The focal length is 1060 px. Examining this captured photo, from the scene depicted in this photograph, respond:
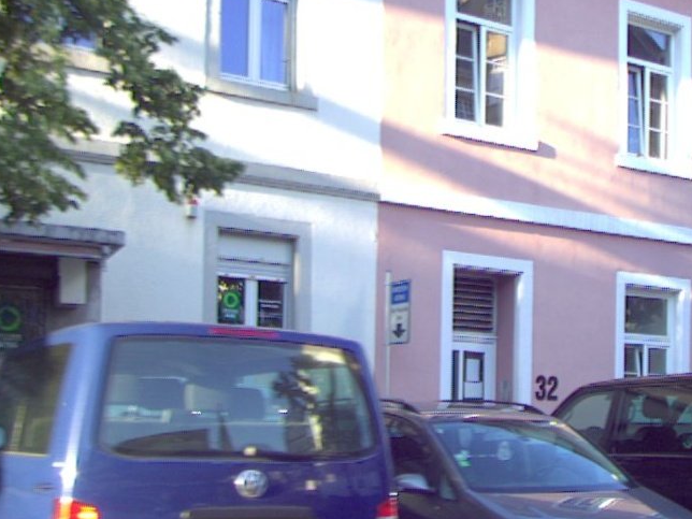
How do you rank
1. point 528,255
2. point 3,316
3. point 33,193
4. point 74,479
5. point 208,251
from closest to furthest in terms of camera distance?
point 74,479, point 33,193, point 3,316, point 208,251, point 528,255

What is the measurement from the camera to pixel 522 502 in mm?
6407

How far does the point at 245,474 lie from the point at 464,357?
10056 millimetres

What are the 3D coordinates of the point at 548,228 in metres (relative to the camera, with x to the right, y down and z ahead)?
(2.85, -0.41, 14.82)

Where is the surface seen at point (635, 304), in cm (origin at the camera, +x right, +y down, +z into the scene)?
(459, 67, 1650)

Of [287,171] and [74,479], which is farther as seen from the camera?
[287,171]

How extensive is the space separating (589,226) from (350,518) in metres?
10.6

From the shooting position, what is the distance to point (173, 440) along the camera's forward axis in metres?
4.91

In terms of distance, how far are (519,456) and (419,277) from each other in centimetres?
550

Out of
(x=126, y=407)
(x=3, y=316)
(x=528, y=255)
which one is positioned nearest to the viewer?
(x=126, y=407)

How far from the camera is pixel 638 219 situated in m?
15.5

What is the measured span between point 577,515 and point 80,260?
7205 mm

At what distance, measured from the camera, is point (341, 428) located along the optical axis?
5.41 metres

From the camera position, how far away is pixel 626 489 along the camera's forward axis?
272 inches

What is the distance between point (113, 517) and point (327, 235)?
8.66 meters

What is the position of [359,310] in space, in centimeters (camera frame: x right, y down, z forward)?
(18, 62, 1336)

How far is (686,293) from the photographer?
15.9 meters

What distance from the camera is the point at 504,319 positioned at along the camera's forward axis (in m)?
14.6

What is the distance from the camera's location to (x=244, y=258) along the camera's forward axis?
510 inches

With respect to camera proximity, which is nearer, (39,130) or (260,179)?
(39,130)

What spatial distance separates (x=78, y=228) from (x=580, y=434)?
5.24 meters

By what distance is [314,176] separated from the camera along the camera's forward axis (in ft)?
43.5
